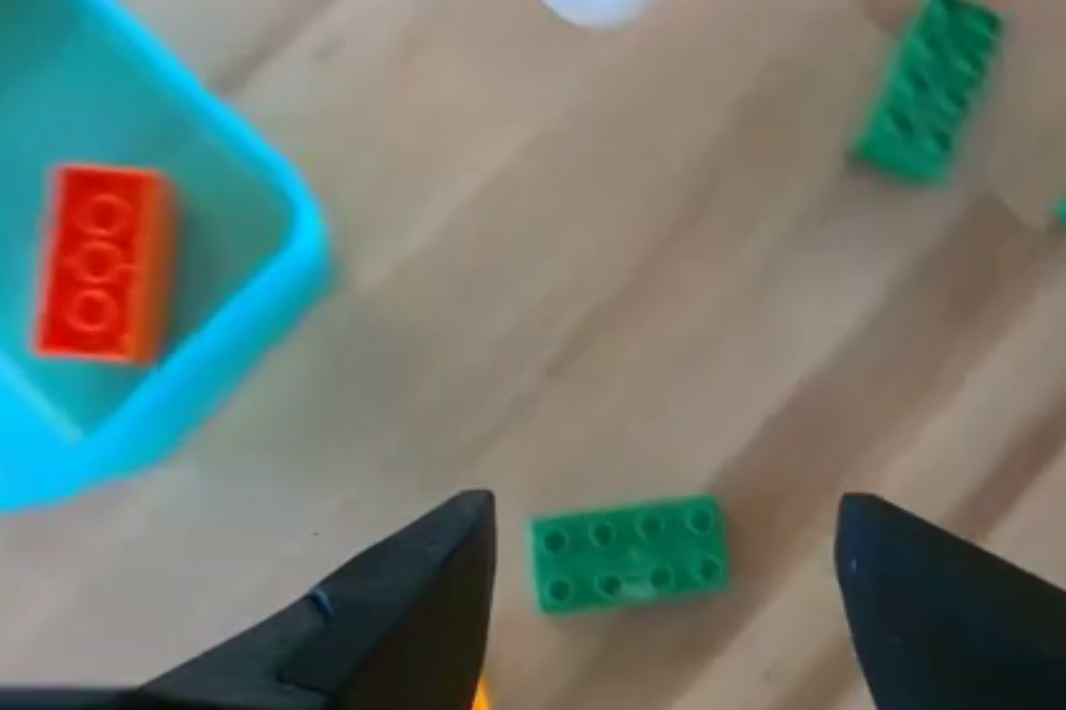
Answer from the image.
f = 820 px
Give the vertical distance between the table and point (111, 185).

~21 millimetres

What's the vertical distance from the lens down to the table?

~291 millimetres

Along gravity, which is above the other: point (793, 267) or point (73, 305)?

Point (73, 305)

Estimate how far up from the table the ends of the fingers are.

~181 millimetres

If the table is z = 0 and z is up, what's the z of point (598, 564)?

~22 millimetres

